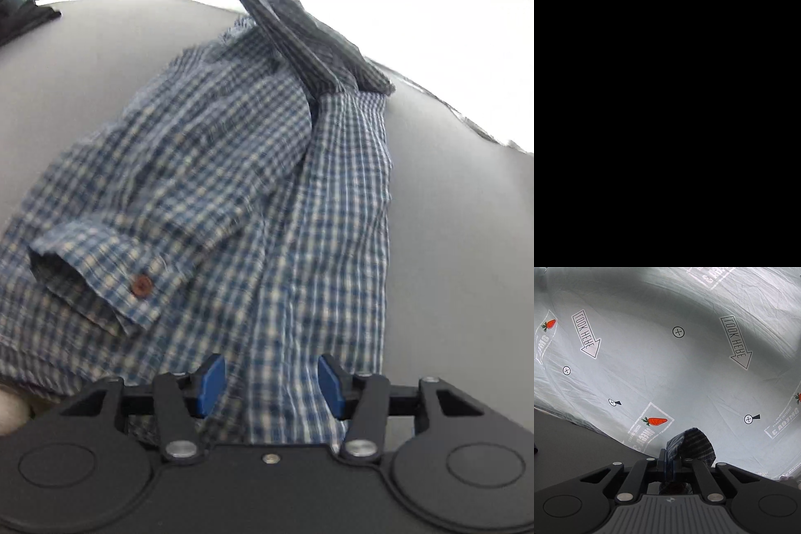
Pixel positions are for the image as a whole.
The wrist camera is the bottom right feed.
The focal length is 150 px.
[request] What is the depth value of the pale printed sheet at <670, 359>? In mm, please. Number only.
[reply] 361
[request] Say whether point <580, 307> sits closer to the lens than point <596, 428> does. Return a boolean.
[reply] true
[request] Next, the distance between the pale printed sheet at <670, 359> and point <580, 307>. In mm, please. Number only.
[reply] 303
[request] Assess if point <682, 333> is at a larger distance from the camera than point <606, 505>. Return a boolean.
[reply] true
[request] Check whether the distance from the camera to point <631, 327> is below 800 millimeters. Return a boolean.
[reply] true
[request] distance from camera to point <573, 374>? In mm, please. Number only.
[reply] 399
